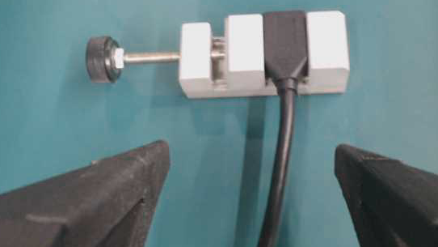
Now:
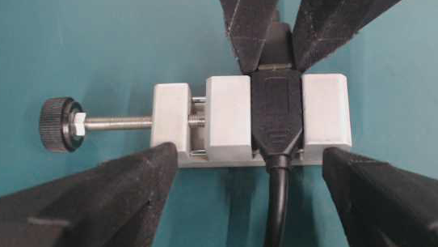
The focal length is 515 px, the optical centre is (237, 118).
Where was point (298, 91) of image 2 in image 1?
[303, 26]
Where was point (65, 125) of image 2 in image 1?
[107, 59]
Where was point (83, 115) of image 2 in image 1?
[122, 50]
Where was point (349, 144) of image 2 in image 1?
[347, 69]
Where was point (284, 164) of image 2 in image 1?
[291, 86]
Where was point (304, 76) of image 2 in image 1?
[308, 14]
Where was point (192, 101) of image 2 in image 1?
[213, 39]
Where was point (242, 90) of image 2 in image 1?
[255, 25]
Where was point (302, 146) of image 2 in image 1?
[307, 73]
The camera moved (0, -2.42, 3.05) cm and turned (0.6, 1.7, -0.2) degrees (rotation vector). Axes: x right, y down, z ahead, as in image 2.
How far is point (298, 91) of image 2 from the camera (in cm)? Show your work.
Same point in image 1: (303, 26)
Lens distortion: small
Corrected for the turn = (303, 26) rotated by (-0.6, -1.7, 0.2) degrees = (288, 32)
Shift in y = 32 - 91 = -59 px
Pixels from centre = 32 - 118 = -86 px
Depth = (focal length × move down - pixels from centre × move ahead) / shift = (515 × (-2.42) - (-86) × 3.05) / (-59) = (-1246.3 - (-262.3)) / (-59) = -984 / (-59) = 16.7 cm
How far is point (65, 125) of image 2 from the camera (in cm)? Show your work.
Same point in image 1: (107, 59)
Lens distortion: small
Corrected for the turn = (107, 59) rotated by (-0.6, -1.7, 0.2) degrees = (91, 64)
Shift in y = 64 - 125 = -61 px
Pixels from centre = 64 - 118 = -54 px
Depth = (focal length × move down - pixels from centre × move ahead) / shift = (515 × (-2.42) - (-54) × 3.05) / (-61) = (-1246.3 - (-164.7)) / (-61) = -1081.6 / (-61) = 17.7 cm
